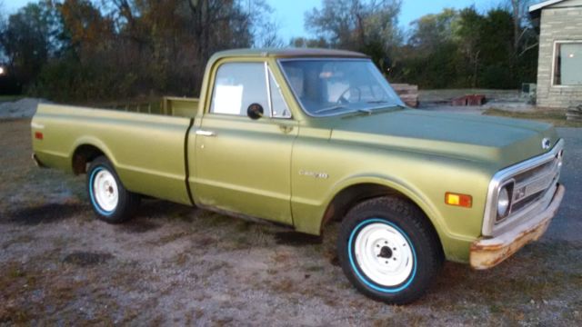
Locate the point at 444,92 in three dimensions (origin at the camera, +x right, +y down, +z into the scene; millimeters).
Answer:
(8204, -3822, 29656)

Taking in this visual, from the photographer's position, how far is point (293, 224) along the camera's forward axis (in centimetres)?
454

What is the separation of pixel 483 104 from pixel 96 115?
59.4 ft

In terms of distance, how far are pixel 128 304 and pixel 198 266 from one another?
845mm

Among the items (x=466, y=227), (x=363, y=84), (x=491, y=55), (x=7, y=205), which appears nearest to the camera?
(x=466, y=227)

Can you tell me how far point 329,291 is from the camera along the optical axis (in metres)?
4.27

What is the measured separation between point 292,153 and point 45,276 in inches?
91.1

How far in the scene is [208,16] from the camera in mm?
30859

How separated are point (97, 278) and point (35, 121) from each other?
9.44 ft

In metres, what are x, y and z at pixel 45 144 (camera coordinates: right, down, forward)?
(-2.88, -0.22, 6.48)

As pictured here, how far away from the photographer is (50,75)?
22.4m

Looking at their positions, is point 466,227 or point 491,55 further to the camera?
point 491,55

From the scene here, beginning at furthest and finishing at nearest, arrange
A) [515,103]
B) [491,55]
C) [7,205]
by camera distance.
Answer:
[491,55]
[515,103]
[7,205]

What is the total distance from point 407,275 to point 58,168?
439cm

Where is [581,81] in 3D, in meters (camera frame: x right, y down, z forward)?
(8.97, -2.54, 17.11)

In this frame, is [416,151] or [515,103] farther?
[515,103]

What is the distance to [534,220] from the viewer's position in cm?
395

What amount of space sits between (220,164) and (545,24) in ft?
52.3

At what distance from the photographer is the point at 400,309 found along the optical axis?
3.92m

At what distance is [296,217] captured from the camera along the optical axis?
14.6ft

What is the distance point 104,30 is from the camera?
92.2ft

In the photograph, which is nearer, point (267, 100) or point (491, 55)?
point (267, 100)

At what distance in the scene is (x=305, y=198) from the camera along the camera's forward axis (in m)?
4.32
